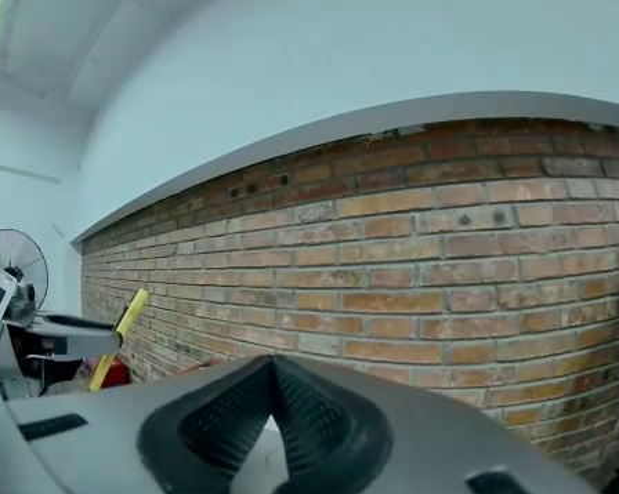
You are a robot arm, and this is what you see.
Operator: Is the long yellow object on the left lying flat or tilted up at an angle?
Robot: Tilted up at an angle
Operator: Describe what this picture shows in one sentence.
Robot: A wide-angle view from a gripper with dark ridged fingers faces a brick wall with a white wall above it, with a fan and a yellow bar-shaped object off to the left.
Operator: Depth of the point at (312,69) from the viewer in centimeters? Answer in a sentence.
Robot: The camera's distance to the point at (312,69) comes out to 40.2cm.
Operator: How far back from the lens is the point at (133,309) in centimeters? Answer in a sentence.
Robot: The image puts the point at (133,309) at a depth of 18.7cm.
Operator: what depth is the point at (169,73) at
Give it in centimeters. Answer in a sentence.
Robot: Along the camera's viewing axis, the point at (169,73) is 67.1cm out.
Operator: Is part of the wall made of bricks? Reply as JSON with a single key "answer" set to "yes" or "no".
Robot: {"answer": "yes"}
